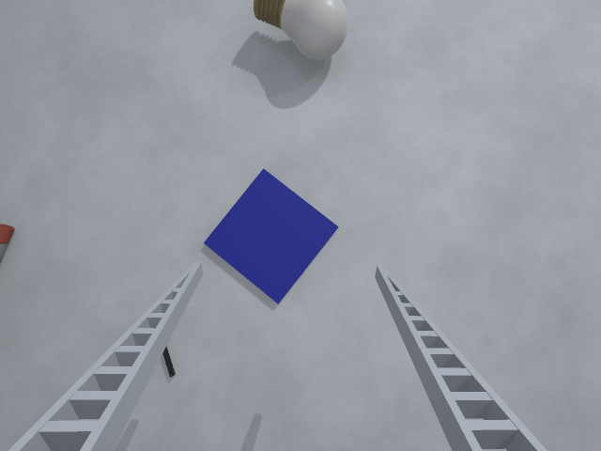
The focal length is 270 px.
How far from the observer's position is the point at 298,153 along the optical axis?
0.24 meters

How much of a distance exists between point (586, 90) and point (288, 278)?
0.31 m

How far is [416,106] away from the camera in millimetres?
241

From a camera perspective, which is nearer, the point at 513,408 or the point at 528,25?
the point at 513,408

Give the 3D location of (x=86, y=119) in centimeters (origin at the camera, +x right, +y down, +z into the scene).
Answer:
(-20.0, -9.9, 25.0)

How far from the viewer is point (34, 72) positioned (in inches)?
10.03

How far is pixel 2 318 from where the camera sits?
0.24m

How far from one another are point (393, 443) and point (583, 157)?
295 mm

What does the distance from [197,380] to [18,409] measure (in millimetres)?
160

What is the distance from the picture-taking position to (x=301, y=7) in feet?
0.67

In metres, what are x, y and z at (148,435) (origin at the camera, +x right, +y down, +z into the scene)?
(-0.130, 0.180, 0.228)

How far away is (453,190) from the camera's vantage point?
0.771 feet

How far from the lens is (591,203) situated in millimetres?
231

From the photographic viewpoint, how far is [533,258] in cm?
22.9

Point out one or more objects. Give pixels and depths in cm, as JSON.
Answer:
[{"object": "bolt", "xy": [168, 363], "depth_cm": 22.6}, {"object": "bulb", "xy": [307, 23], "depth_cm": 20.6}, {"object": "tile", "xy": [270, 236], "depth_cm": 23.1}]

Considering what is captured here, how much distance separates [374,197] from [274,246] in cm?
9.8
